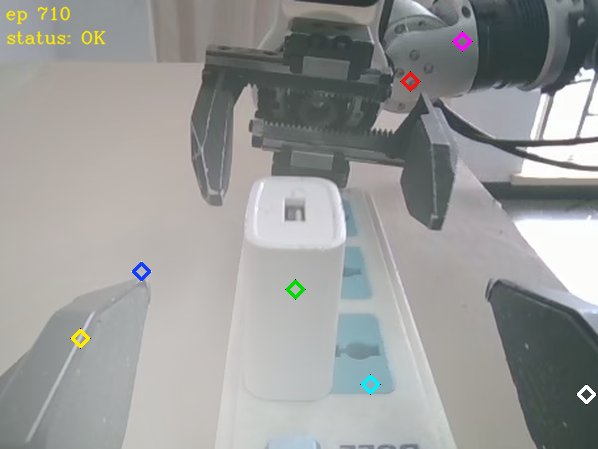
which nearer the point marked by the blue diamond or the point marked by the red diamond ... the point marked by the blue diamond
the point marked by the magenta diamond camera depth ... 0.30 metres
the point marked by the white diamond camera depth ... 0.07 metres
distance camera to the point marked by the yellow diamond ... 0.07 metres
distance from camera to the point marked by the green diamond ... 0.12 metres
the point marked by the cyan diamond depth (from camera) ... 0.14 metres
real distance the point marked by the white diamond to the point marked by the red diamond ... 0.26 metres
